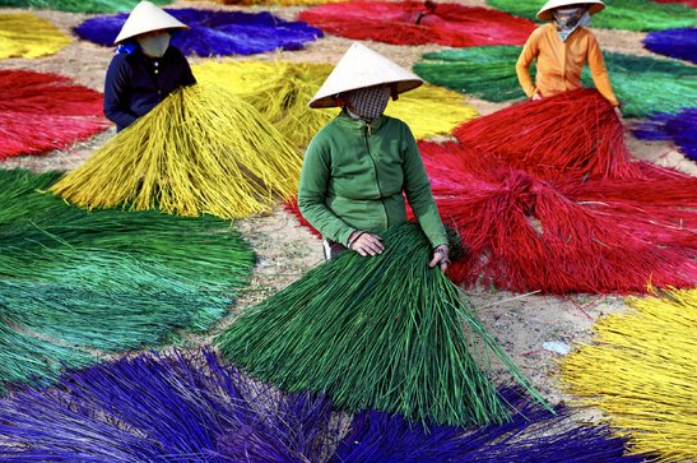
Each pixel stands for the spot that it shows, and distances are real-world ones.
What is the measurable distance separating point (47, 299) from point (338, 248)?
40.2 inches

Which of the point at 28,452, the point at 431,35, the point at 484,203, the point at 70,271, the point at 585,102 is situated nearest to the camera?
the point at 28,452

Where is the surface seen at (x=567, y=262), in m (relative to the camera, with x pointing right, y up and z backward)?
(0.86, -0.12, -3.41)

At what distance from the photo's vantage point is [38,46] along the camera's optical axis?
21.9ft

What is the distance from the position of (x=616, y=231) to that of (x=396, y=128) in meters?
1.29

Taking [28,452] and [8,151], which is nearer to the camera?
[28,452]

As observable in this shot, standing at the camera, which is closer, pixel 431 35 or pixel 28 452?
pixel 28 452

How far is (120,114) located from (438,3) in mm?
5228

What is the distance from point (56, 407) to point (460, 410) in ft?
3.63

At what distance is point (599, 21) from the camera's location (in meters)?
8.23

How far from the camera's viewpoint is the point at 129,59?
164 inches

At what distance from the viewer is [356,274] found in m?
2.63

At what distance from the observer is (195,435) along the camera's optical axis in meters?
2.24

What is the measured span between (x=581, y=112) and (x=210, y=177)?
6.27 ft

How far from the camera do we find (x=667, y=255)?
342 cm

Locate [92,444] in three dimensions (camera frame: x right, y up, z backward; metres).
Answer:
(-0.65, -0.54, -2.21)

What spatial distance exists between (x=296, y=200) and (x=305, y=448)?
1.91 metres

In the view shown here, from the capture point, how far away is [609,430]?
2.34 metres

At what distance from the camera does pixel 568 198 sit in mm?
3919

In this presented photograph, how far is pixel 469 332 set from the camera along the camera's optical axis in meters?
2.92

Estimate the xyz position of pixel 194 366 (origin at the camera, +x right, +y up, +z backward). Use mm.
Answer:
(-464, -406, -2609)

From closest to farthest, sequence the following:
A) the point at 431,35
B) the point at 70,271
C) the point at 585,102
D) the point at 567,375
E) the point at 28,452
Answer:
the point at 28,452 < the point at 567,375 < the point at 70,271 < the point at 585,102 < the point at 431,35

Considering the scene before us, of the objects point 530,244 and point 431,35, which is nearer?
point 530,244
